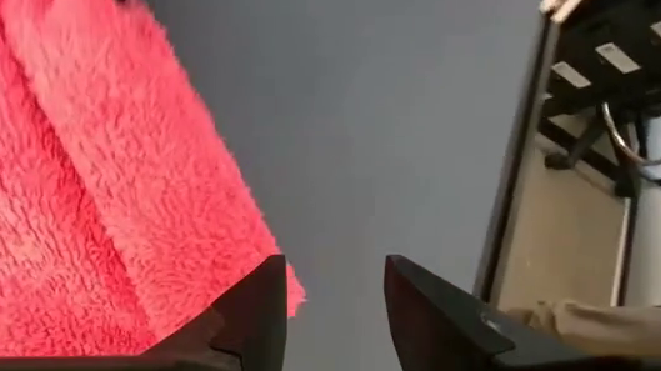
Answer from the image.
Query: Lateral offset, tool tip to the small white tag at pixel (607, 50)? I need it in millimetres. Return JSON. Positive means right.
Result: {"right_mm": 272}
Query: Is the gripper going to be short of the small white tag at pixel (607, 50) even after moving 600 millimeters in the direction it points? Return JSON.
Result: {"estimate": false}
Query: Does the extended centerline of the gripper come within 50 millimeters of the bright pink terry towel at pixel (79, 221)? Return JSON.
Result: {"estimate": false}
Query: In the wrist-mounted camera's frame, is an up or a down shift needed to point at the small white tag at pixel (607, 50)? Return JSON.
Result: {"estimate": "up"}
